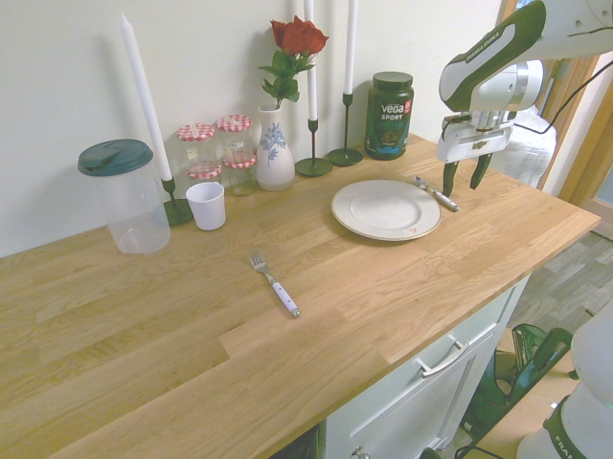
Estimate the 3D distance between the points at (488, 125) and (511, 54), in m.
0.271
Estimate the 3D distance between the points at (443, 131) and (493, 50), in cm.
23.6
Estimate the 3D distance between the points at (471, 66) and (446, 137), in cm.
19.6
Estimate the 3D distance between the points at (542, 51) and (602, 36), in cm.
6.8
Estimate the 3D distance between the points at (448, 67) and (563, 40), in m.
0.216
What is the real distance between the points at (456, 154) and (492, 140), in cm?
10.7
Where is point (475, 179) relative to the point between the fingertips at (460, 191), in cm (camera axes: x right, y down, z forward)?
3.7, -3.0, -0.2
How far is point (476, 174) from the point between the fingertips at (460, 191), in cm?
5.6
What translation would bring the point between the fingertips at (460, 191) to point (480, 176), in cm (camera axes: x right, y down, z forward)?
4.4, -3.6, -1.3
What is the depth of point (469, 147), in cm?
83.2
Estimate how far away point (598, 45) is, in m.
0.472
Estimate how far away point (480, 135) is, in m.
0.831
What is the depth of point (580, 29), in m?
0.463
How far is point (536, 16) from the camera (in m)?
0.494
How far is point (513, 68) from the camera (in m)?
0.656
